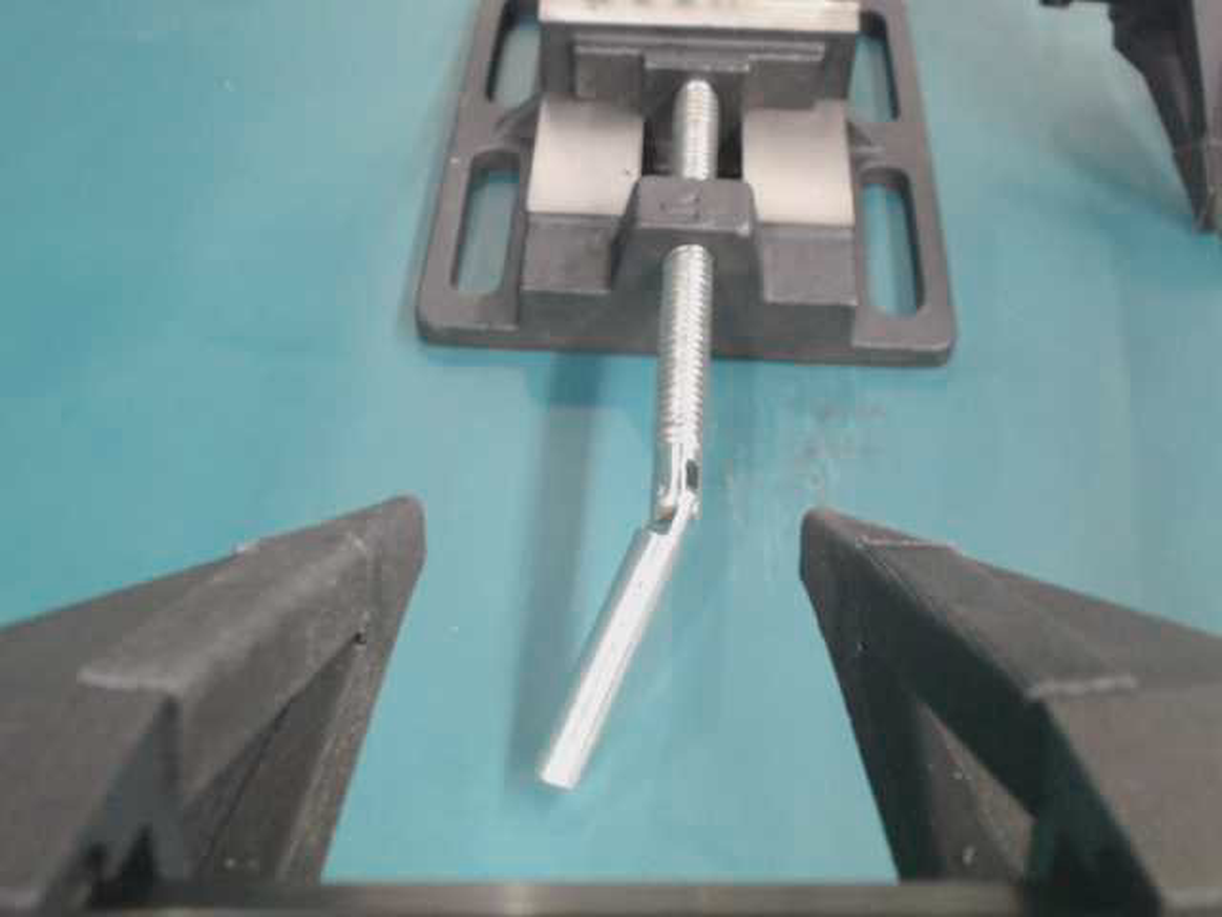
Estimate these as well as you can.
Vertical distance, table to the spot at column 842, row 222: 0.03 meters
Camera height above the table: 0.28 meters
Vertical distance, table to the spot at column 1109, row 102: 0.00 meters
